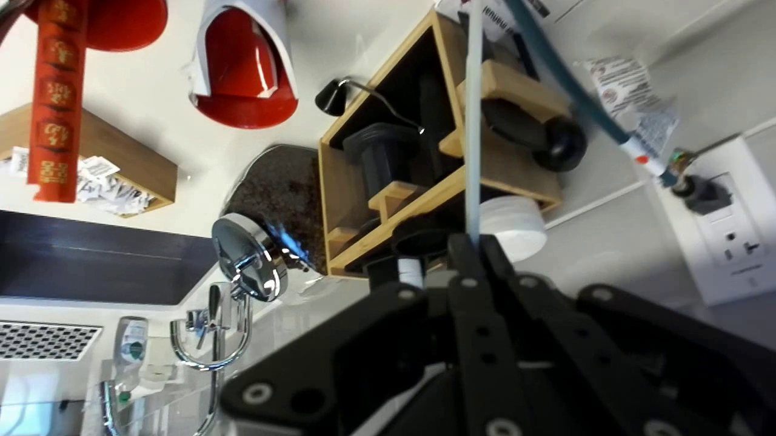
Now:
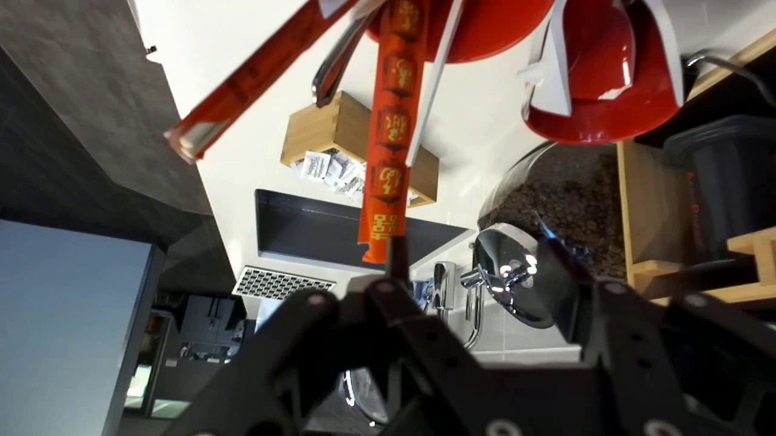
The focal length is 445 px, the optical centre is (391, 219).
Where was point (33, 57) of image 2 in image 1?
out of view
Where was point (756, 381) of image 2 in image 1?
on the gripper
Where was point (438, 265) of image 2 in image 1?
[212, 287]
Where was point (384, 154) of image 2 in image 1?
[48, 112]
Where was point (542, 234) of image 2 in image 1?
[262, 219]
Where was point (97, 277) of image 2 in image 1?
out of view
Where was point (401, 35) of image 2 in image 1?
[59, 24]
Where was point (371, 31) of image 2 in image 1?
[28, 16]
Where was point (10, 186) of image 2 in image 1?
out of view
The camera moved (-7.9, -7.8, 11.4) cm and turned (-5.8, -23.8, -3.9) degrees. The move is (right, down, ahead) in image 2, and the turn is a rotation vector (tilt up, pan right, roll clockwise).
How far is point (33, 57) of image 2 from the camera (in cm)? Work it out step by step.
In image 1: out of view, so can't triangulate
Depth ≈ 186.0 cm
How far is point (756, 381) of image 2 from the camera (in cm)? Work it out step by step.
In image 1: it moves with the camera, so can't triangulate
Depth ≈ 9.8 cm
